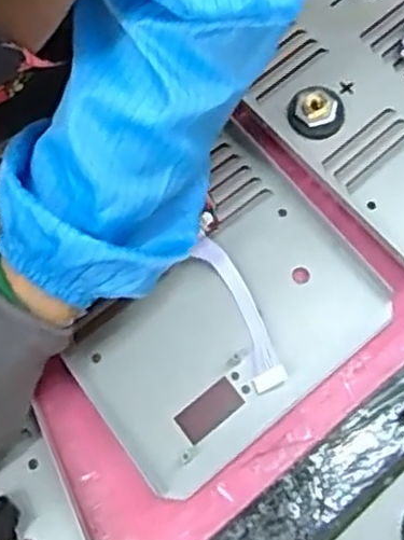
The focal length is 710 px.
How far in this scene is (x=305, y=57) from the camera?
1.651 ft

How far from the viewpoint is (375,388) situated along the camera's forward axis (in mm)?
432

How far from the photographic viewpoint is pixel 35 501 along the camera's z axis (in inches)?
16.95

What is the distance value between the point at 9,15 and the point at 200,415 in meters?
0.259

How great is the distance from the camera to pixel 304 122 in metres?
0.469

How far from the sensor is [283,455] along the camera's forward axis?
0.426 m

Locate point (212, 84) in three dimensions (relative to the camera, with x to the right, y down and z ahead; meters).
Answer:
(0.005, -0.088, 0.329)

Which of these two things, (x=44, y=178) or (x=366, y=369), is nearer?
(x=44, y=178)

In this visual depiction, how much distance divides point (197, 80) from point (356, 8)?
24.2cm

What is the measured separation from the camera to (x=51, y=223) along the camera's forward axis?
0.339 metres

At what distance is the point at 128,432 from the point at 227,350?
0.074 m

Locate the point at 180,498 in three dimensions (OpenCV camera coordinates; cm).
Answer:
(-1.1, 12.6, 42.0)

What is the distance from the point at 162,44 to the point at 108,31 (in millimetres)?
33

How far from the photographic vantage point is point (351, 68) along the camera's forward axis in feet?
1.611

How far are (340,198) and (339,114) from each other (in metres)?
0.060

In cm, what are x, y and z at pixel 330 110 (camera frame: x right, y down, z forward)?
(8.7, -10.8, 46.8)

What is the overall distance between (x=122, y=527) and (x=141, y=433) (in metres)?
0.050

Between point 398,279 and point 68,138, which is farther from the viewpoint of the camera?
point 398,279

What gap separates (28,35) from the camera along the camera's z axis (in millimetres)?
277

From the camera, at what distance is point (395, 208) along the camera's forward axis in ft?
1.492
